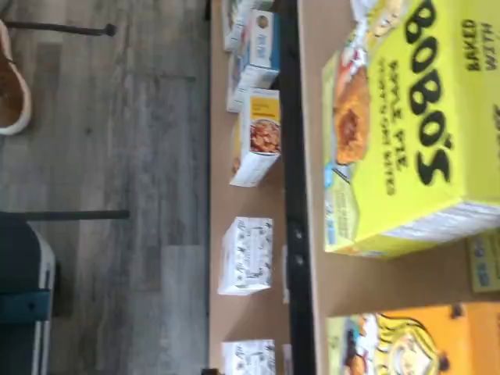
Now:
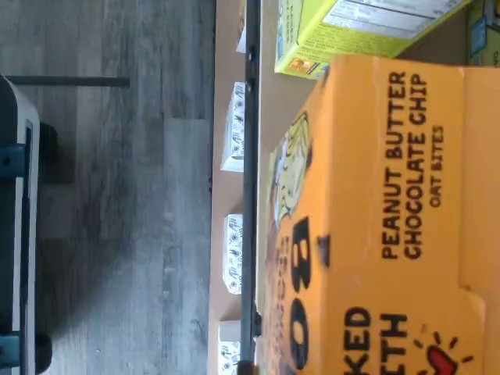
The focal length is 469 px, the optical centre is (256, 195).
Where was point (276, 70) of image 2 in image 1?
[326, 250]
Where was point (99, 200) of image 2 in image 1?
[97, 330]
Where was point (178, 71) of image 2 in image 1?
[175, 202]
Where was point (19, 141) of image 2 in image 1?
[40, 286]
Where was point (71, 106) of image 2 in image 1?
[72, 239]
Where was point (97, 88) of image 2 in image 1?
[98, 221]
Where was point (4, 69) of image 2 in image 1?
[8, 205]
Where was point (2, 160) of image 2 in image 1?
[27, 305]
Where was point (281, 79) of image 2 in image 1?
[330, 256]
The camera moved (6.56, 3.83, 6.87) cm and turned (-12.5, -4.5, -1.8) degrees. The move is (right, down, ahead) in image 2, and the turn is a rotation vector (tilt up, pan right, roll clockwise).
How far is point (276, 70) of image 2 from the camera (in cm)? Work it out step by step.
In image 1: (326, 250)
Lens distortion: small
With the camera's turn undone = (326, 250) rotated by (12.5, 4.5, 1.8) degrees = (364, 150)
Shift in x = 364 - 276 = 88 px
Pixels from centre = 364 - 256 = 108 px
Depth = (focal length · move right - pixels from centre · move ahead) / shift = (469 · 6.56 - 108 · 6.87) / 88 = (3076.64 - 741.96) / 88 = 2334.68 / 88 = 26.5 cm
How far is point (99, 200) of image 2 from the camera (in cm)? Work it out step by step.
In image 1: (97, 330)
Lens distortion: small
With the camera's turn undone = (97, 330) rotated by (12.5, 4.5, 1.8) degrees = (140, 218)
Shift in x = 140 - 99 = 41 px
Pixels from centre = 140 - 256 = -116 px
Depth = (focal length · move right - pixels from centre · move ahead) / shift = (469 · 6.56 - (-116) · 6.87) / 41 = (3076.64 - (-796.92)) / 41 = 3873.56 / 41 = 94.5 cm
